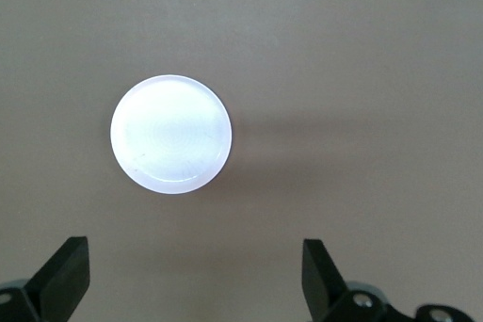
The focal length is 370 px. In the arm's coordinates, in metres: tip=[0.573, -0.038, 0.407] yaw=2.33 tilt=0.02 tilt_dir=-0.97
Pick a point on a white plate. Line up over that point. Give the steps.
White plate: at (169, 127)
Spot straight below the gripper: (219, 124)
Gap right in the picture: about -0.078 m
Gap up in the picture: about -0.005 m
Picture right, in the arm's axes = (cos(yaw), sin(yaw)) = (cos(2.33), sin(2.33)) = (-0.688, 0.725)
Picture up, in the arm's axes = (-sin(yaw), cos(yaw)) = (-0.725, -0.688)
Move = gap right * picture right + gap up * picture up = -0.078 * (-0.688, 0.725) + (-0.005) * (-0.725, -0.688) = (0.057, -0.053) m
New position = tip + move = (0.573, -0.038) + (0.057, -0.053) = (0.630, -0.091) m
Distance to move = sqrt(0.057^2 + (-0.053)^2) = 0.078 m
Lined up before moving (within 0.02 m)? 0.078 >= 0.02, so no
